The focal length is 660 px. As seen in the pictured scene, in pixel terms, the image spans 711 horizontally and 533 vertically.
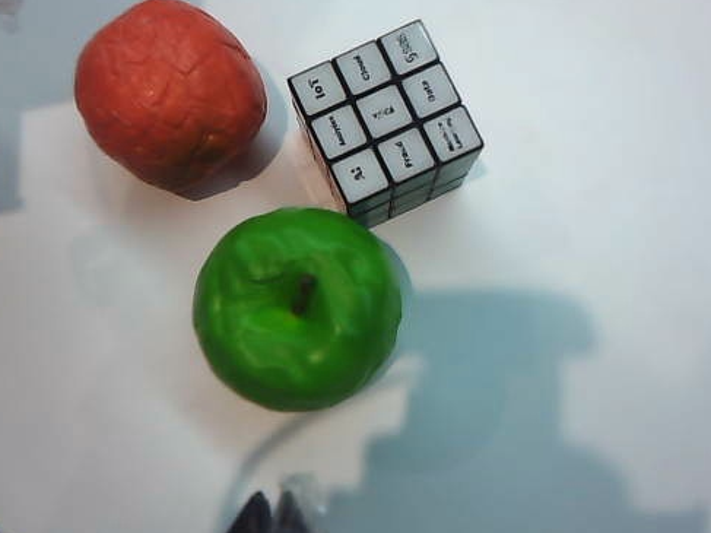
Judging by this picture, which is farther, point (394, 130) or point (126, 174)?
point (126, 174)

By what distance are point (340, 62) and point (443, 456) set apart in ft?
0.56

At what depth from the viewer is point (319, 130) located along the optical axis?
0.25 m

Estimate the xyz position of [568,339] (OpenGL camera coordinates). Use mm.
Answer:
(94, -32, -298)

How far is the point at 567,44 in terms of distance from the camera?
1.025 feet

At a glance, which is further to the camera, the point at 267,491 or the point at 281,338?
the point at 267,491

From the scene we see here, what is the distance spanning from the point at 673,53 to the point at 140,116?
242 mm

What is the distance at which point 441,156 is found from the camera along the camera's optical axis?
24.8 centimetres

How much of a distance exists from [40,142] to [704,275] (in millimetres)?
309

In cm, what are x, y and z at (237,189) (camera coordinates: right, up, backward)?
(-5.5, 3.6, -30.5)

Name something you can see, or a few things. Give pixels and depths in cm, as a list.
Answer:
- cube [384, 120]: 24.9 cm

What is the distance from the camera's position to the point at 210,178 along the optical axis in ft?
1.00

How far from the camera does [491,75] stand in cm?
31.1

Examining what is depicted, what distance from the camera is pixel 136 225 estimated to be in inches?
11.94

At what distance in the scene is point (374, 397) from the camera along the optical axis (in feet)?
0.97

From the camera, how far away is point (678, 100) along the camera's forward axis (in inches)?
12.20
